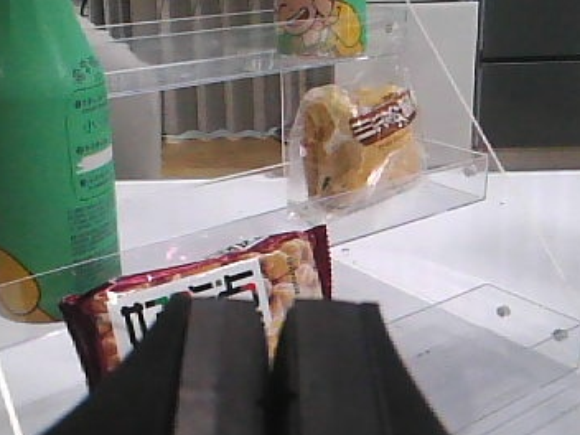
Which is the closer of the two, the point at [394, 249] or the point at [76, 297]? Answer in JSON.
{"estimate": "point at [76, 297]"}
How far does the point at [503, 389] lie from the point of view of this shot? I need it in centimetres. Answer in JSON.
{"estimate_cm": 51.2}
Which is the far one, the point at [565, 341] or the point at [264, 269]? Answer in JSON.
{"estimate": "point at [565, 341]"}
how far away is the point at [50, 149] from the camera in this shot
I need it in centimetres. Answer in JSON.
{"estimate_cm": 36.0}
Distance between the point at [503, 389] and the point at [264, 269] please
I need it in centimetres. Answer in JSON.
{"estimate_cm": 20.2}
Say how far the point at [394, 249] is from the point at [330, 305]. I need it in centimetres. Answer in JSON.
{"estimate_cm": 62.6}
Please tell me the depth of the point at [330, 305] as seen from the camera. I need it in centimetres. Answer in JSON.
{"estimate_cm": 11.3}
